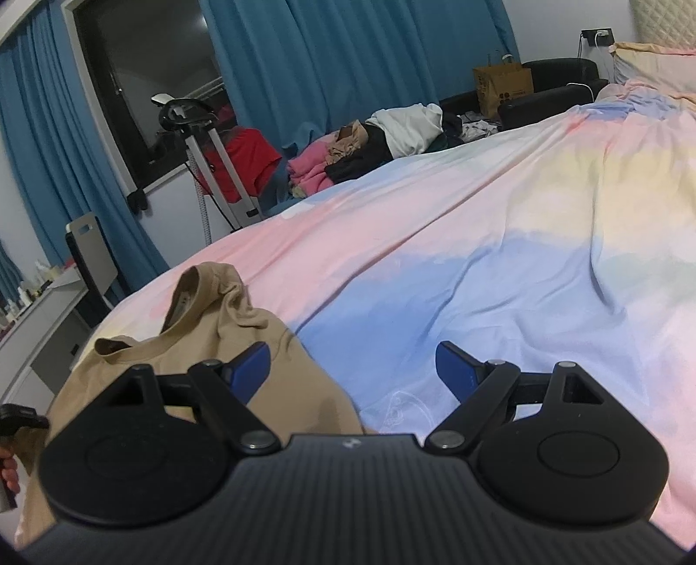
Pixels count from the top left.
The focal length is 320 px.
Now determine: pixel [322, 236] or pixel [347, 157], which is farther from the camera? Reply in plain English.
Comparing pixel [347, 157] and pixel [322, 236], the more distant object is pixel [347, 157].
Please tell me the depth of the bedspread seen at [500, 269] as seen from the camera. Reply in plain English.
Relative to the camera, the bedspread seen at [500, 269] sits at a depth of 0.282m.
please estimate depth for pixel [381, 491]
Reply in plain English.
The camera's distance to pixel [381, 491] comes out to 0.043m.
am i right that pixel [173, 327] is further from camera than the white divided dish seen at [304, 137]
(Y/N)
I can't tell, because I don't see any white divided dish.
